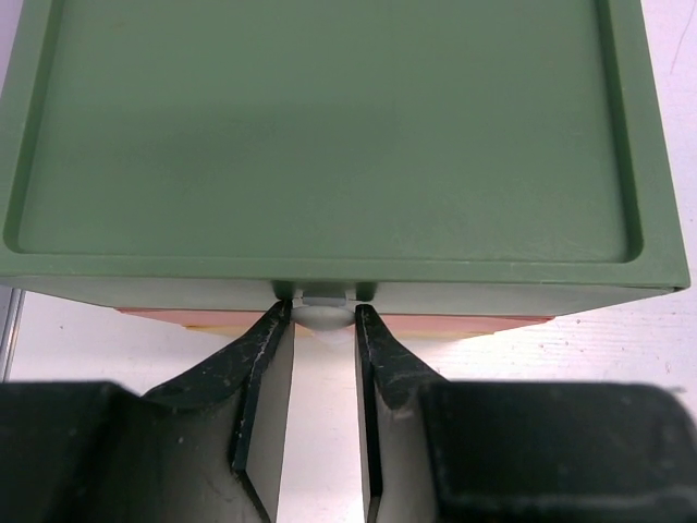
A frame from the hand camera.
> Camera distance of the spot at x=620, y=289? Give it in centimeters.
10.6 cm or so.
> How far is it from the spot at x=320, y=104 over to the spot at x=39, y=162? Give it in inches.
They're about 3.1 in apart.
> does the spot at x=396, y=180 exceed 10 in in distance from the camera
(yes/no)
No.
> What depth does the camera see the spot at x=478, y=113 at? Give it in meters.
Its depth is about 0.116 m.
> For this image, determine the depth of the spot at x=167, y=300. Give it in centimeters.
About 14.6 cm from the camera.
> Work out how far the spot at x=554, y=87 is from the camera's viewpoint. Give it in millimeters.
Estimated at 117 mm.
